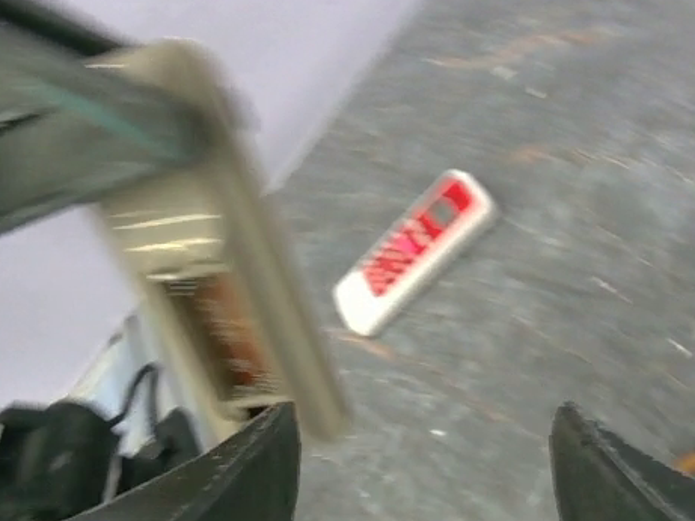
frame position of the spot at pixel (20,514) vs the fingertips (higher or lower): lower
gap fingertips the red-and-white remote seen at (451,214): 31.4 centimeters
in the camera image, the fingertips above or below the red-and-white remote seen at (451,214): below
